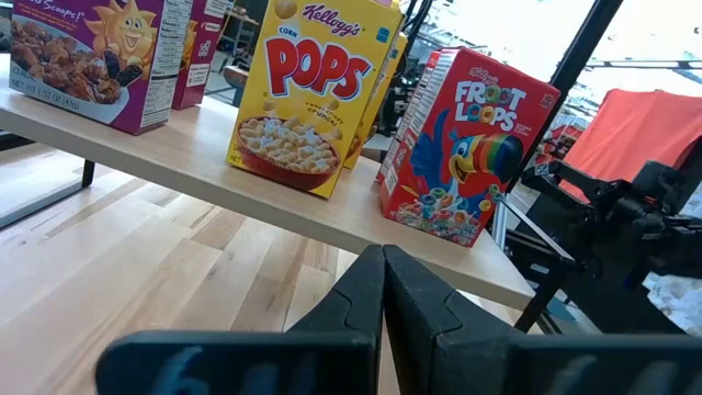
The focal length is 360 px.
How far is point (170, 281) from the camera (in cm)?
32.8
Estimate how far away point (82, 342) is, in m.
0.246
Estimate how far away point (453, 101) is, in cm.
22.2
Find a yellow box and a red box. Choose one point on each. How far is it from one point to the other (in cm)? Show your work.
Yellow box: pixel (310, 96), depth ≈ 21.7 cm
Red box: pixel (466, 148), depth ≈ 23.3 cm
Difference across the image ≈ 10.5 cm
Depth difference = 23.3 − 21.7 = 1.6 cm
Straight-line distance = √(difference across the image² + depth difference²) = √(10.5² + 1.6²) = 10.6 cm
